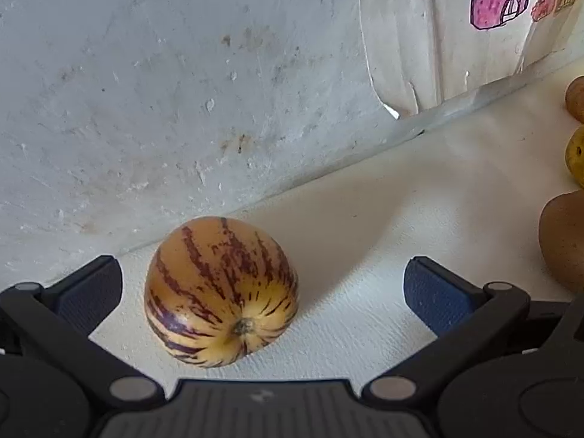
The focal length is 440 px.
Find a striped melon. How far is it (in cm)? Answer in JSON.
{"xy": [220, 284], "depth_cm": 12.9}
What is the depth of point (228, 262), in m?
0.13
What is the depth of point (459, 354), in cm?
6.8
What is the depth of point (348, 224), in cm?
21.4
